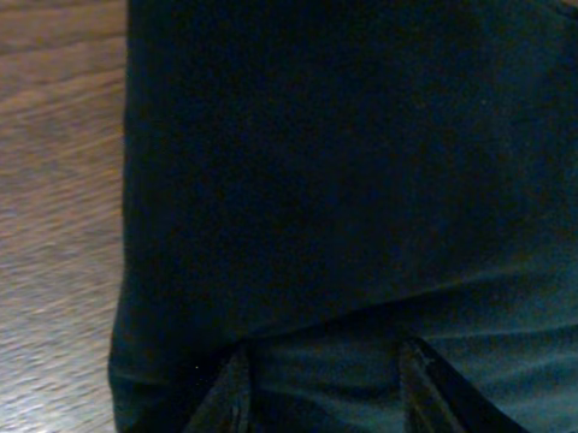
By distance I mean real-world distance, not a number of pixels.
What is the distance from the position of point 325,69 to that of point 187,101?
35mm

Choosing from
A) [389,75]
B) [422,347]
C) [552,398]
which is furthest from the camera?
[552,398]

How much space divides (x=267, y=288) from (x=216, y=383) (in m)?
0.03

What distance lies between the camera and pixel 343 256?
0.11m

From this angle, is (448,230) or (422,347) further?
(448,230)

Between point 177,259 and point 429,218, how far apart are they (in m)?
0.07

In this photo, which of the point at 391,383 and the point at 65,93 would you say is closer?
the point at 65,93

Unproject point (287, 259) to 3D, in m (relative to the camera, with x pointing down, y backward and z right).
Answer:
(0.011, -0.104, 0.000)

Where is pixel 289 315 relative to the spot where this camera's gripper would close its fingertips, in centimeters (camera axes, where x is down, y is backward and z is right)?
(-0.8, -0.9, -0.8)

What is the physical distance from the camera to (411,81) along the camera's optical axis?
0.10 meters

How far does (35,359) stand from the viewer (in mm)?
95

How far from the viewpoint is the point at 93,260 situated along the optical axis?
0.09m

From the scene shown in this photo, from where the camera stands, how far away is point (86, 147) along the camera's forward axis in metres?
0.09

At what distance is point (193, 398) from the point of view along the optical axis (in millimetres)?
66

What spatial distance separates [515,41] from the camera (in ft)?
0.36

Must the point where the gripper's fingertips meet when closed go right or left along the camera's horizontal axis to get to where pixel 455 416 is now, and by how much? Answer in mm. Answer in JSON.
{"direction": "right", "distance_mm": 17}

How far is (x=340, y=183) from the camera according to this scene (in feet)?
0.34

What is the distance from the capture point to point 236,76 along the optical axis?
0.305 ft

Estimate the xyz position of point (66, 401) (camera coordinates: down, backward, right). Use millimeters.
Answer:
(45, -99, -53)

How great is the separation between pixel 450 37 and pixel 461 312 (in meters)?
0.08

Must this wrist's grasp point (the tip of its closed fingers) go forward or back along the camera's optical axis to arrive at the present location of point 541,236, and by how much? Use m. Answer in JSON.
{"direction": "forward", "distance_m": 0.020}

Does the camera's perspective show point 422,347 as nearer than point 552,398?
Yes

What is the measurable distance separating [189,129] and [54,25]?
0.03 metres

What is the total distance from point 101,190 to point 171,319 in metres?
0.03

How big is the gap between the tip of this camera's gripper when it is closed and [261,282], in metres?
0.02

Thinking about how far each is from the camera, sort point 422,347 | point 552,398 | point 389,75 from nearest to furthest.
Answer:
point 422,347, point 389,75, point 552,398

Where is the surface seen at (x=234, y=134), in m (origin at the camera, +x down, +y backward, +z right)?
(-0.020, -0.096, -0.013)
